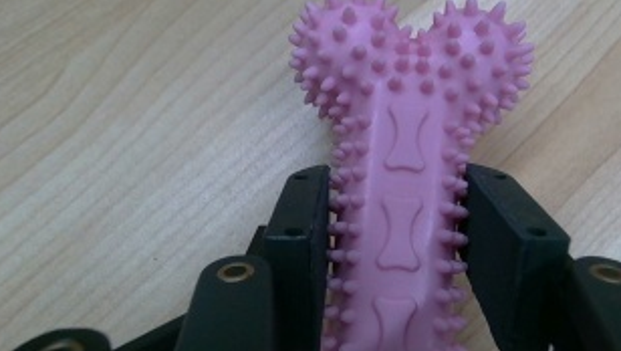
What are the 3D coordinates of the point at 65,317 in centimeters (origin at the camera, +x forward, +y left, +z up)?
(13.8, 7.3, -4.3)

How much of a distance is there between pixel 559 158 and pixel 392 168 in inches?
2.64

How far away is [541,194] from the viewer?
4.72 inches

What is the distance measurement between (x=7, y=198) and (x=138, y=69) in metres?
0.059

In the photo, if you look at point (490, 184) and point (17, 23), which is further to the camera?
point (17, 23)

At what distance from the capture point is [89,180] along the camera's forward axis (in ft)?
0.483

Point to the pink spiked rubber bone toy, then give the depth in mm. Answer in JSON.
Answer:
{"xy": [408, 184], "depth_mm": 85}

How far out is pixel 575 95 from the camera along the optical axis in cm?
12.4

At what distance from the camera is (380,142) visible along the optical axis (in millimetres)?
87

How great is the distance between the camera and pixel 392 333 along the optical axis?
0.077 m

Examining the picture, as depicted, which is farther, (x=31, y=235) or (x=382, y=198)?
(x=31, y=235)

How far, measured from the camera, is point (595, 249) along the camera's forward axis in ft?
0.374

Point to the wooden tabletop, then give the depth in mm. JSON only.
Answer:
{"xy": [77, 115], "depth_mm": 153}

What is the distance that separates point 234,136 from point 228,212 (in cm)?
2.4

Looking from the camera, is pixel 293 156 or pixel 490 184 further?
pixel 293 156

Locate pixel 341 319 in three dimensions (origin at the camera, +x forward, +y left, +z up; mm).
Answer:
(80, -6, -26)

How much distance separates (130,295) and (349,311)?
84 millimetres

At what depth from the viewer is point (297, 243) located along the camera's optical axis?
72 mm

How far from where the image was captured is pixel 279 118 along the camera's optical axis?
14.0 centimetres
